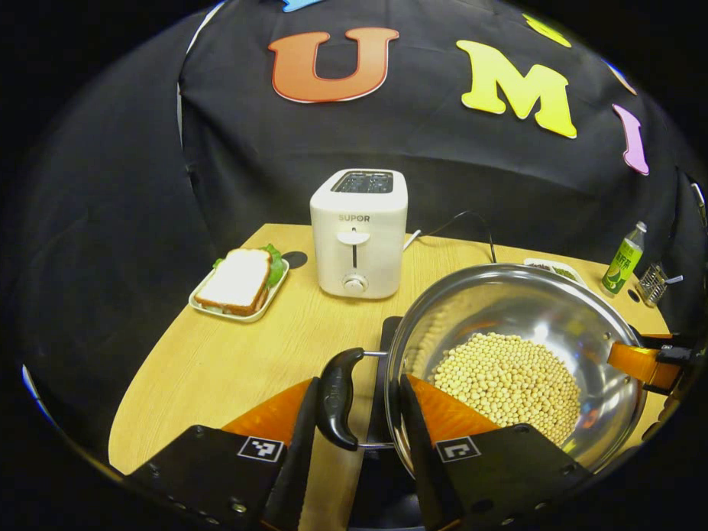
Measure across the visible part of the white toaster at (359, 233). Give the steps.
Actual size ≈ 12.5 cm
Opposite edges: (313, 233), (405, 233)
Size in the image = 405 − 313 = 92 px
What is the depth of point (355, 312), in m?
0.403
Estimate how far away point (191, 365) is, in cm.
29.2
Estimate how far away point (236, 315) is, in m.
0.371
